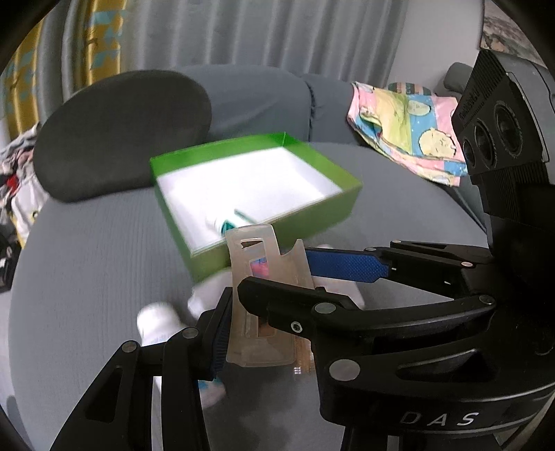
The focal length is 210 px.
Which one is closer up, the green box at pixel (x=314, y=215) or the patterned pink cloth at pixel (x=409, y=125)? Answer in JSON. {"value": "green box"}
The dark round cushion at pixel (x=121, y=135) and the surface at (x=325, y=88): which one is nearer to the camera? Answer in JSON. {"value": "dark round cushion at pixel (x=121, y=135)"}
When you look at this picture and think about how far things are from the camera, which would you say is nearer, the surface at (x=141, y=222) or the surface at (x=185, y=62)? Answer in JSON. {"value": "surface at (x=141, y=222)"}
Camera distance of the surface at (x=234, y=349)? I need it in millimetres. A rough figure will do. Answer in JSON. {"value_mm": 103}
